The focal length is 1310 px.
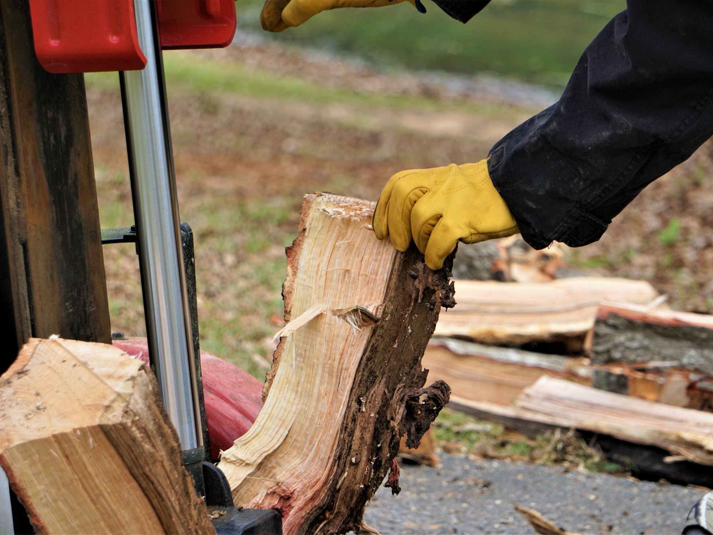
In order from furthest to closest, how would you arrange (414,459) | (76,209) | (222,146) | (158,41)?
(222,146), (414,459), (76,209), (158,41)

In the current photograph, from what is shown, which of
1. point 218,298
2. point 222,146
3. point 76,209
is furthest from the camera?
point 222,146

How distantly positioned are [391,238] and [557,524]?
1770mm

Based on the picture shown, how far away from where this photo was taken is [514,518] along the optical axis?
173 inches

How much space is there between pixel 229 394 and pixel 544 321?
133 inches

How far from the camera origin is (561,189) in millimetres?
2725

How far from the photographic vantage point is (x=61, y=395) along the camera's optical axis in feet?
6.33

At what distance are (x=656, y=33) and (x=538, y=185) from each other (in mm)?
423

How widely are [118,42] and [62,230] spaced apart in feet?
2.41

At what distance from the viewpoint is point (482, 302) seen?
6766 millimetres

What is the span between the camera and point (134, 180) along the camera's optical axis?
236 cm

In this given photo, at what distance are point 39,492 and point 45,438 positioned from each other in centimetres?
9

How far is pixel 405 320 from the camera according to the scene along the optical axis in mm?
2987

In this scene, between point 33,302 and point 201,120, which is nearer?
point 33,302

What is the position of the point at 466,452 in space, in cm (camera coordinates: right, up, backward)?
(48, -81, -569)

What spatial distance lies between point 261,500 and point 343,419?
0.84ft

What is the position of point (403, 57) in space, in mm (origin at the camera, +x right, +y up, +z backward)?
(819, 3661, -22820)

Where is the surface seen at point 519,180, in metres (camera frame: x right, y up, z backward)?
(0.35, 0.19, -2.79)

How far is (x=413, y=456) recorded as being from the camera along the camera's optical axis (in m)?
5.35

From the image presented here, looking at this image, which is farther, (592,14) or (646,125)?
(592,14)

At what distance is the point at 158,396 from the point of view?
2.01 meters

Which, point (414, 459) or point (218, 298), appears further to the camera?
point (218, 298)

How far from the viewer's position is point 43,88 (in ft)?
8.61
